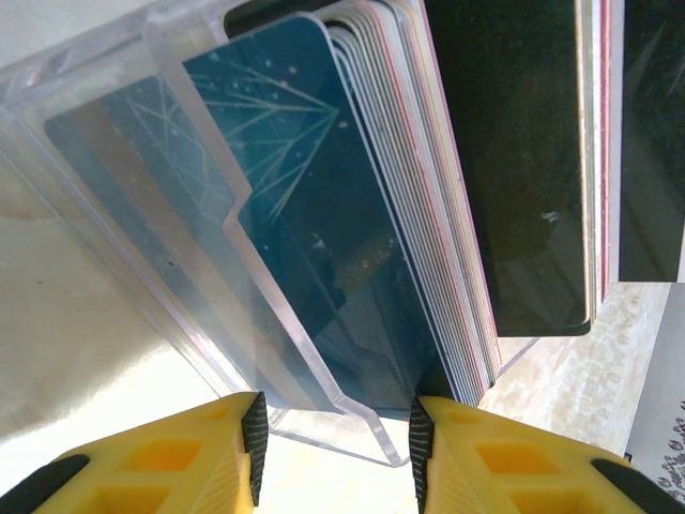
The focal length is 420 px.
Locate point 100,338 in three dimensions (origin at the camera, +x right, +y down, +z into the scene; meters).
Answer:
(-0.052, 0.017, 0.093)

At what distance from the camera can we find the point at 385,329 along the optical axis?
7.8 centimetres

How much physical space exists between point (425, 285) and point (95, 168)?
0.226 ft

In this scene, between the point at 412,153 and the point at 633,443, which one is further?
the point at 633,443

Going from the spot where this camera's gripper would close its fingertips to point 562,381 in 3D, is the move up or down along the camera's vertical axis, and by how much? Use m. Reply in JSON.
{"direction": "down", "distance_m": 0.057}

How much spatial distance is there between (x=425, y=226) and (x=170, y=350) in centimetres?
7.2

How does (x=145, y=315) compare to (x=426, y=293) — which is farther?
(x=145, y=315)

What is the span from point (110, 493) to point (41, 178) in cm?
5.8

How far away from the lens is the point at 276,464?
0.138 meters

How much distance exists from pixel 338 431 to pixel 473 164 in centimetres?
11.6

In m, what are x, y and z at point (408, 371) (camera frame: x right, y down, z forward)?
(0.015, 0.022, 0.084)

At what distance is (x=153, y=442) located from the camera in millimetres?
69

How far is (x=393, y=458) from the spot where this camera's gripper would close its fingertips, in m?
0.107

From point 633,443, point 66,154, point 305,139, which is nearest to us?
point 305,139

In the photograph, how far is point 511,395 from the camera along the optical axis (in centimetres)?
25.5

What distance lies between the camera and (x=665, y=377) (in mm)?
538

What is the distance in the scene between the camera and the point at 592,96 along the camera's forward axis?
2.55 inches

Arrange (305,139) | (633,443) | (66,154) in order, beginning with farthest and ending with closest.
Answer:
(633,443) > (66,154) > (305,139)

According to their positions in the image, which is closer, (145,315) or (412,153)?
(412,153)

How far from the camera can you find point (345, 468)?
6.41 inches

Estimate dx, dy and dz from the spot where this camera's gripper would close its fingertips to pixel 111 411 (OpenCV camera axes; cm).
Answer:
(-5.4, 0.1, 0.5)

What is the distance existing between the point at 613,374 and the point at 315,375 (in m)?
0.438

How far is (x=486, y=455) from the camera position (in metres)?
0.068

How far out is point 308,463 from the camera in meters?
0.148

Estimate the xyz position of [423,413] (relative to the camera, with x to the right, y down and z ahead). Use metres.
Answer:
(0.017, 0.030, 0.081)

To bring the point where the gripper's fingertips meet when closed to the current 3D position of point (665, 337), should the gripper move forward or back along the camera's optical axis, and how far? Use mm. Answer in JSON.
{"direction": "forward", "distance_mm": 437}
